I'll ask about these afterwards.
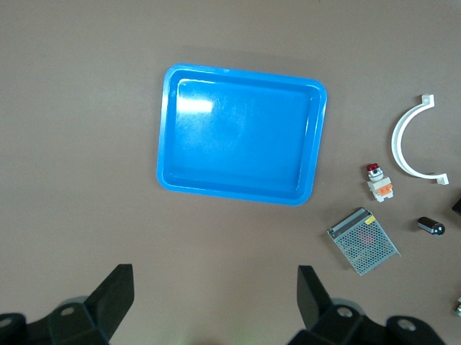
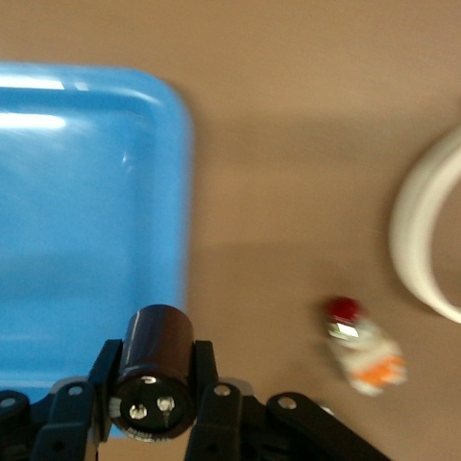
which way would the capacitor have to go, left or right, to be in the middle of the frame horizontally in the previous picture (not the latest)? left
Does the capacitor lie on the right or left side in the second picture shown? left
